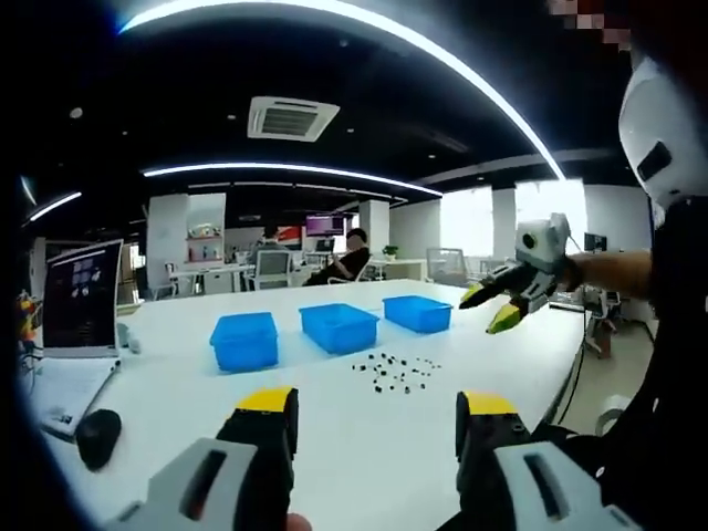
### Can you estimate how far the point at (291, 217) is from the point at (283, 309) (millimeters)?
Approx. 4624 mm

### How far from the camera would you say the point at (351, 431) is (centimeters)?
Approx. 21.4 cm

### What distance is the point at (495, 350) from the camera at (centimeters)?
Approx. 40.5 cm

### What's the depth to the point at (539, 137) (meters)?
Approx. 1.965 m

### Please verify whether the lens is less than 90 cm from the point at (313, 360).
Yes

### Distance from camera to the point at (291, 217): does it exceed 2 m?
Yes

